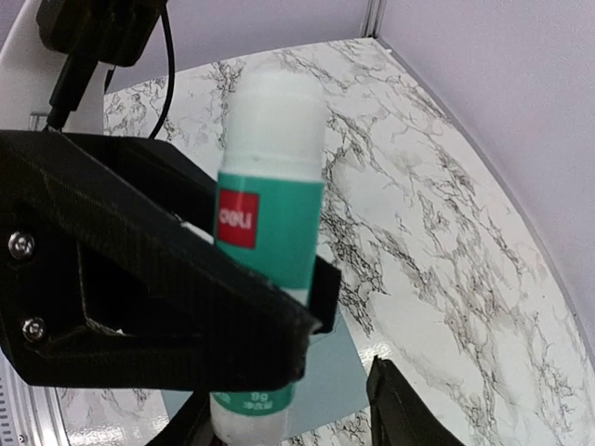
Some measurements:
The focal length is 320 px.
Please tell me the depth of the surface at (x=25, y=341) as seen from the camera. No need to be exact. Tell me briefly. Roughly 57 mm.
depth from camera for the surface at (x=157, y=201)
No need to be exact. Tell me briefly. Around 89 mm.
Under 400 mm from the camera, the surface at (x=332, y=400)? yes
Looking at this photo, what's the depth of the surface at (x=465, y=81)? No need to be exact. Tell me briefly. Looks like 487 mm.
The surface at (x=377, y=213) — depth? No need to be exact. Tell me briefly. Roughly 416 mm.
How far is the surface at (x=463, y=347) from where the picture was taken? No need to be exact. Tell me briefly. Roughly 333 mm from the viewpoint.
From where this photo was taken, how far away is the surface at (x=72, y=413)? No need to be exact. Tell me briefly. Maybe 270 mm.
